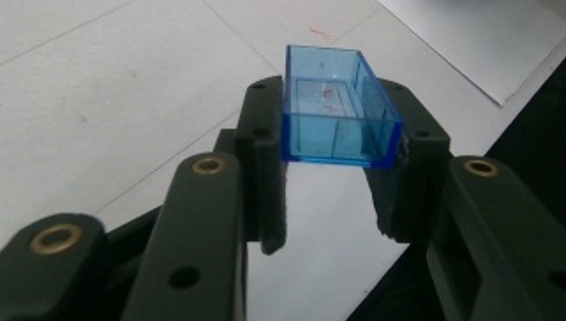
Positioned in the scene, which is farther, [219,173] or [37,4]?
[37,4]

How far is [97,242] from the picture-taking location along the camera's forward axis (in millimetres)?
63

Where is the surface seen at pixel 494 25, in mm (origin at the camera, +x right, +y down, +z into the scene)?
(146, -93, 255)

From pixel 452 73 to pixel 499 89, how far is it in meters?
0.032

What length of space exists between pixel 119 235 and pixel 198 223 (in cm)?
2.0

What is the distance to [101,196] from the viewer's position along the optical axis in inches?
6.82

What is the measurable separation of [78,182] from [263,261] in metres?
0.090

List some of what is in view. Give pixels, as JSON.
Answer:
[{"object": "clear blue cap", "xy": [337, 108]}]

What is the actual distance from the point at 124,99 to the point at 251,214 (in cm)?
13.4

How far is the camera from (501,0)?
10.47 inches

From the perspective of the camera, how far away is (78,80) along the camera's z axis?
19.4cm

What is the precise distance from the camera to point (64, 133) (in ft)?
0.598

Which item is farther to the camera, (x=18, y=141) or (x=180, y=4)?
(x=180, y=4)

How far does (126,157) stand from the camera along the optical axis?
182mm

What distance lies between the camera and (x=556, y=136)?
0.742 ft

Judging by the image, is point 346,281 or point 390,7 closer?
point 346,281

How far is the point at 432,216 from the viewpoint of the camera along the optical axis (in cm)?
8.7

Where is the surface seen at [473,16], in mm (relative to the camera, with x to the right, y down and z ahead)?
(132, -99, 255)
